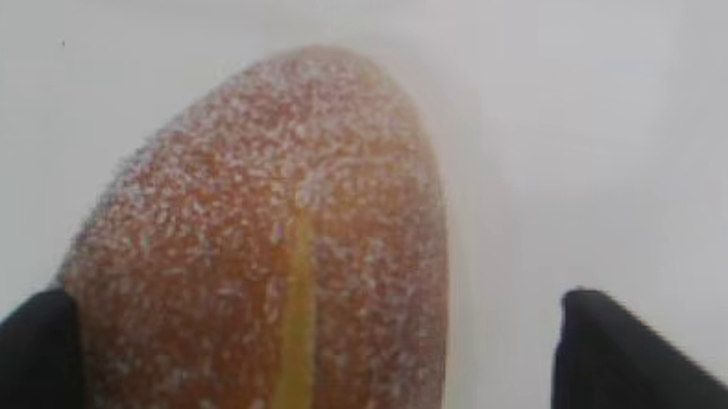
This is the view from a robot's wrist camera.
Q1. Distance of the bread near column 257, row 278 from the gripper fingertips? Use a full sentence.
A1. The bread near column 257, row 278 is located 1.3 cm from the end effector's fingertips.

